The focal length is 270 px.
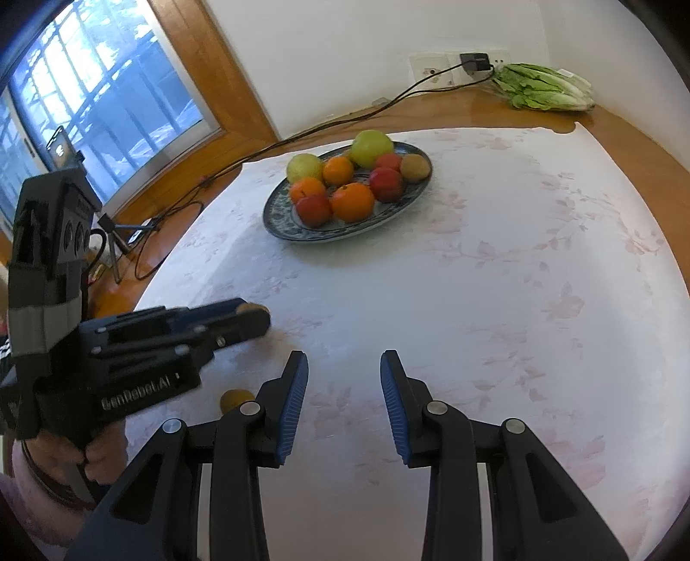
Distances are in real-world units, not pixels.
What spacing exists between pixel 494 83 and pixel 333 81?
1.050ft

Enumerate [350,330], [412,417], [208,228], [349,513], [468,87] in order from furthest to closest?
[468,87], [208,228], [350,330], [349,513], [412,417]

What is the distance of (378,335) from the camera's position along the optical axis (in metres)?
0.16

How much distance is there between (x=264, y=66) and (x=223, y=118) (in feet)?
0.46

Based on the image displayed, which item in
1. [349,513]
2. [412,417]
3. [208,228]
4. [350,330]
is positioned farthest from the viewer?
[208,228]

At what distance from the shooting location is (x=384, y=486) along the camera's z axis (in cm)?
10.3

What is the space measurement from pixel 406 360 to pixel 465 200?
0.481ft

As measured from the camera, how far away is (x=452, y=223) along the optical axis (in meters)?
0.19

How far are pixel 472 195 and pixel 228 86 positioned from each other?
0.51 m

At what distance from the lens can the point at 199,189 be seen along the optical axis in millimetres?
509

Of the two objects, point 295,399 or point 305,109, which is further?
point 305,109

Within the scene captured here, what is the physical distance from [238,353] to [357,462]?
11.7cm

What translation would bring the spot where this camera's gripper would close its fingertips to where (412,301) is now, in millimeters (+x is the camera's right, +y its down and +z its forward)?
(40, -28, 34)

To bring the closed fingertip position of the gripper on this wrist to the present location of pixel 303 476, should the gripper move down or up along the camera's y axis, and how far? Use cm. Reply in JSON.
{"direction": "down", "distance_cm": 6.6}

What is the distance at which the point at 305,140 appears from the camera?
45.0 cm

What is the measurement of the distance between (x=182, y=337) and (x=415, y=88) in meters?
0.61

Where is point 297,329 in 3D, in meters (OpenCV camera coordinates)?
(-0.034, 0.028, 0.178)

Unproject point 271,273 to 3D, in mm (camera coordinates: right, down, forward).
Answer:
(-65, -13, 223)

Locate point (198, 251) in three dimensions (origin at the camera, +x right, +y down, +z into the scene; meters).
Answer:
(-0.191, -0.047, 0.302)

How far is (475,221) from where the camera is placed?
18.4 centimetres

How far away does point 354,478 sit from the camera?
0.11 metres

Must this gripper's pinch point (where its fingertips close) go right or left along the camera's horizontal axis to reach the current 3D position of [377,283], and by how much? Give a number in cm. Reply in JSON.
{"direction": "right", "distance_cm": 2.0}

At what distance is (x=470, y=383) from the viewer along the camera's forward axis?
121 mm

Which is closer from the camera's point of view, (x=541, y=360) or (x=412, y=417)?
(x=412, y=417)

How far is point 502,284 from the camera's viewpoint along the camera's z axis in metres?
0.15

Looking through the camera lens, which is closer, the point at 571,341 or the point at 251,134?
the point at 571,341

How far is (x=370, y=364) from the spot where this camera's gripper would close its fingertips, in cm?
2.3
